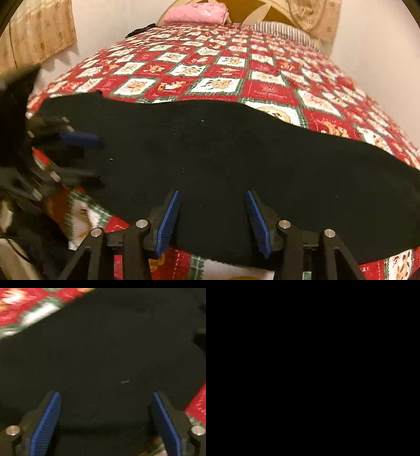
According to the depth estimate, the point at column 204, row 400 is 157 millimeters from the camera.
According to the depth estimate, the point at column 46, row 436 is 91 millimeters from the camera.
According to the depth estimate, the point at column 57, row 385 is 143 millimeters from the camera.
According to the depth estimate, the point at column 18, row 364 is 149 millimeters from the camera.
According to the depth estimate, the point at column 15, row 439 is 73 millimeters from the camera.
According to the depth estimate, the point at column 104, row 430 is 126 millimeters from the camera.
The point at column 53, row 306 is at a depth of 201 millimeters.
